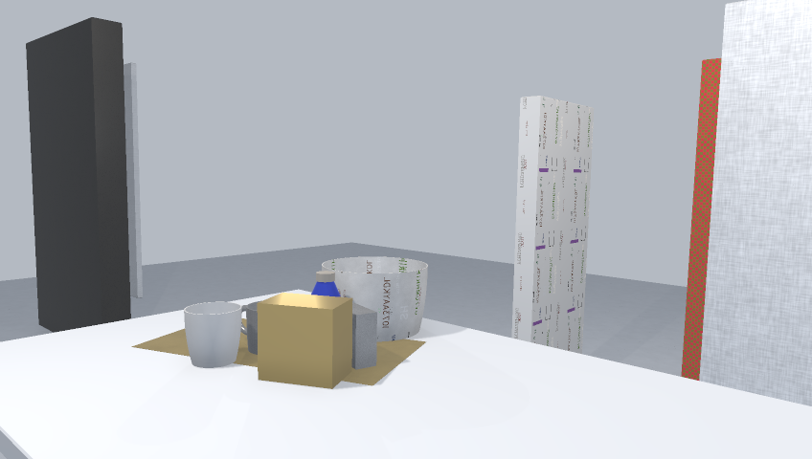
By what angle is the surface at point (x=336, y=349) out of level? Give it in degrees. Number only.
90
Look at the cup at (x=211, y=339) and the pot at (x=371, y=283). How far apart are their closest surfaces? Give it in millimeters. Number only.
162
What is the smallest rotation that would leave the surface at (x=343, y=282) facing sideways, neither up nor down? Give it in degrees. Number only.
2
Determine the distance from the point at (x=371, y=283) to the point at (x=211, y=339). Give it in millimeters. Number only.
260
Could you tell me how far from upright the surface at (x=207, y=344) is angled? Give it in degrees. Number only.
7
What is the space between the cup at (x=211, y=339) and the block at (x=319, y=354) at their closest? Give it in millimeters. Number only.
59
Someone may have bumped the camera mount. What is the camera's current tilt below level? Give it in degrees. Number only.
6
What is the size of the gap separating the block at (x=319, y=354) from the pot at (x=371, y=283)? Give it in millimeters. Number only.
128
